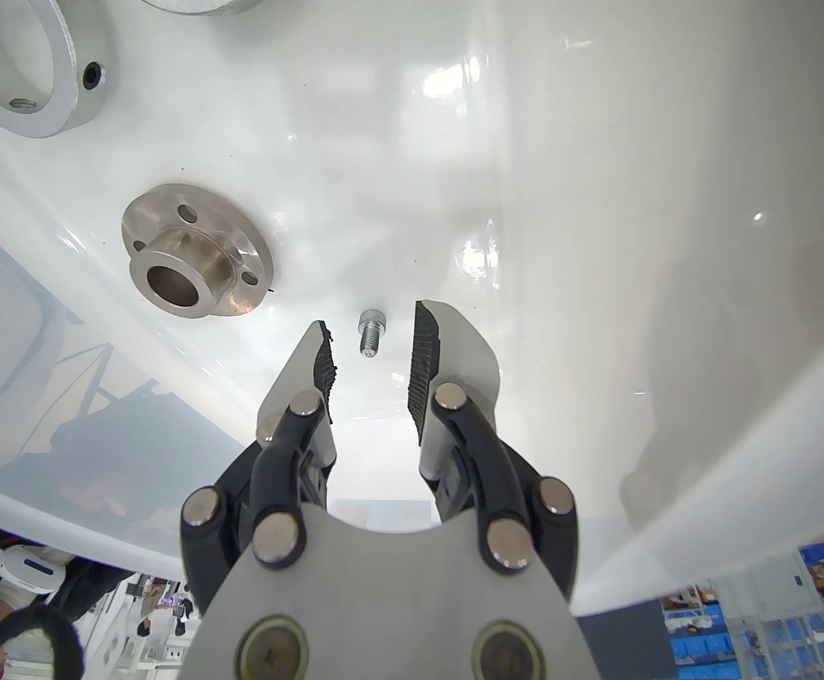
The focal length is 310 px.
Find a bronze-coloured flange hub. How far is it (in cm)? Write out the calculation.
Position in the image: (194, 259)
Opposite edges: (194, 186), (200, 317)
Apparent size = sqrt((200 - 194)^2 + (317 - 186)^2) = 131 px
Physical size: about 4.7 cm
Depth = focal length * physical size / apparent size = 310 * 4.7 / 131 = 11.1 cm
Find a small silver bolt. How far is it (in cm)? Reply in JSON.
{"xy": [368, 334], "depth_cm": 13.4}
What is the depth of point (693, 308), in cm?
11.1
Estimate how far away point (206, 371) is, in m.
0.189
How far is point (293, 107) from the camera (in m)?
0.085
